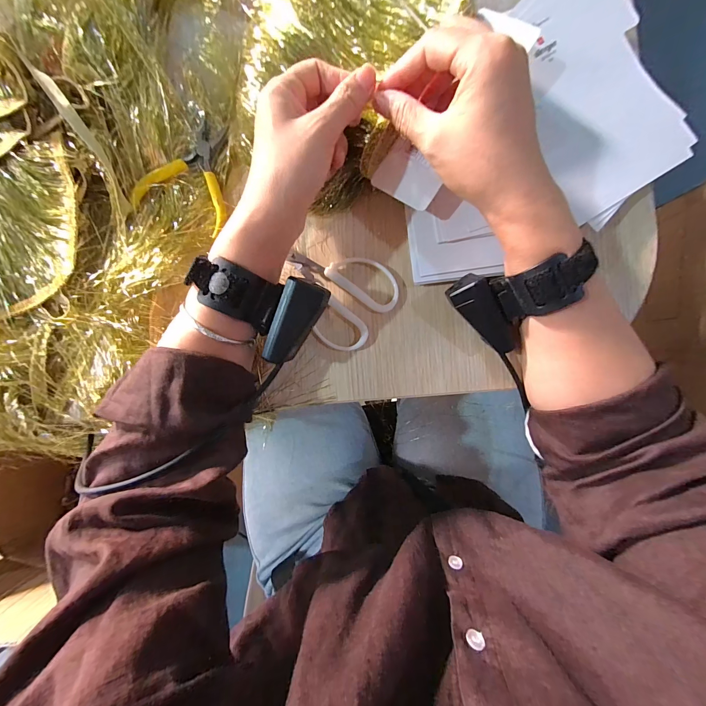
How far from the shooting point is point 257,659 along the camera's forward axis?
10.44 inches

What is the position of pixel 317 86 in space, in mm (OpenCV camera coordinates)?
(-27, -199, 239)

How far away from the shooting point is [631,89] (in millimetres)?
284

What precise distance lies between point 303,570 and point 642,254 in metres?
0.45

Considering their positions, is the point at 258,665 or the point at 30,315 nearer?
the point at 258,665

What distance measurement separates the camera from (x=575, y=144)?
0.29 m

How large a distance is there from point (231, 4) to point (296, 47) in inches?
3.85

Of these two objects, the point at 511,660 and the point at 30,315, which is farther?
the point at 30,315

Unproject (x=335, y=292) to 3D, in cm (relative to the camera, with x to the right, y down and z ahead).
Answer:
(-1.7, -5.8, 30.5)

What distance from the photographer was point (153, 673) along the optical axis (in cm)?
15.3

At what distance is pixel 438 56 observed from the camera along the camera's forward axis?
0.661ft

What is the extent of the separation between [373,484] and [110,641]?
300 millimetres

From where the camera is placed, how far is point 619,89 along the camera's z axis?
11.09 inches

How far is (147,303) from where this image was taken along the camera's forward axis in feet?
0.96

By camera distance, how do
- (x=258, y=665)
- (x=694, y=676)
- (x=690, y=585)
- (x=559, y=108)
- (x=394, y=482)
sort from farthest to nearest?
(x=394, y=482)
(x=559, y=108)
(x=258, y=665)
(x=690, y=585)
(x=694, y=676)

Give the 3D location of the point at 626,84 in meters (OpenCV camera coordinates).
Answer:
(0.241, -0.236, 0.283)

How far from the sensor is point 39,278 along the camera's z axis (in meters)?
0.29

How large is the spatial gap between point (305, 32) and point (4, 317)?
1.197ft

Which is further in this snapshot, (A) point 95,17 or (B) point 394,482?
(B) point 394,482

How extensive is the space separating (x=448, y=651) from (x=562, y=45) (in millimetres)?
489

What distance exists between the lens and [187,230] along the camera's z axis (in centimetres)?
30.0

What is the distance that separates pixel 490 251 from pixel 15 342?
432mm

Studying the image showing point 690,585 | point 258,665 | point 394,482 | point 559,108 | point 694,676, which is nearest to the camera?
point 694,676
